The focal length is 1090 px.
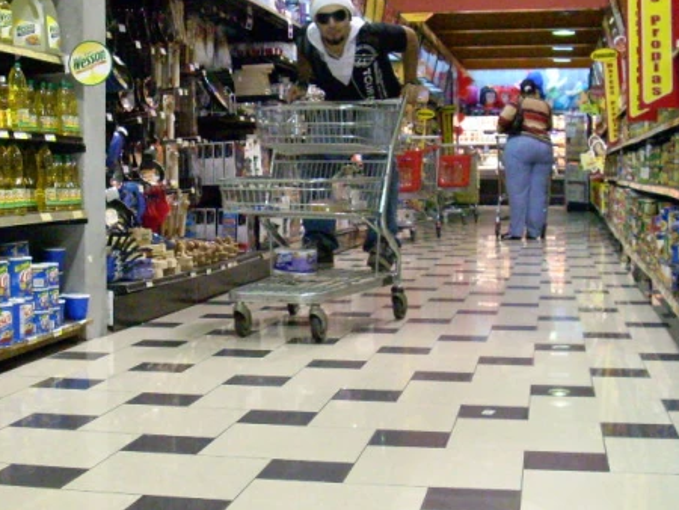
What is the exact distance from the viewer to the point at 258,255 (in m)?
7.06

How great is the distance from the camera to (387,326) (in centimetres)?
517

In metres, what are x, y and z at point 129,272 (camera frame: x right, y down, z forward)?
(-1.00, 0.08, 5.13)

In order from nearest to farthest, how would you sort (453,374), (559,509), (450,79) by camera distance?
(559,509) → (453,374) → (450,79)

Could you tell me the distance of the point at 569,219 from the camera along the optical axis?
54.9 ft

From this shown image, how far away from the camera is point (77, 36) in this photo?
4.46 meters

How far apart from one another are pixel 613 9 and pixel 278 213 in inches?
363

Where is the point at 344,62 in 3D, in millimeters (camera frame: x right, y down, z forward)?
(27, -985, 5519)

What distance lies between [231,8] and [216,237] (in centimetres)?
161

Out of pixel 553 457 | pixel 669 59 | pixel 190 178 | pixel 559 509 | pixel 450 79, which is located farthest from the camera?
pixel 450 79

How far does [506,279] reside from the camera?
7.30 meters

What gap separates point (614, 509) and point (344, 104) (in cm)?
290

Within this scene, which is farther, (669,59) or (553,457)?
(669,59)

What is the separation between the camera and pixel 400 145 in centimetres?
586

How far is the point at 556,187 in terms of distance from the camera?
74.5 ft

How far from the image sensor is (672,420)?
317 cm

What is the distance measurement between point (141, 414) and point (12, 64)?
1.83 m

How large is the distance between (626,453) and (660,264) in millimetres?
2787

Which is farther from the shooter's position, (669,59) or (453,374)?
(669,59)

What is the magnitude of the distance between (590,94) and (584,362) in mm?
15996

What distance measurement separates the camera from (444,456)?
2.79 meters

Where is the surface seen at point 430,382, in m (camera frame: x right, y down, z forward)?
(0.31, 0.44, 3.78)

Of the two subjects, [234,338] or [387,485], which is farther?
[234,338]
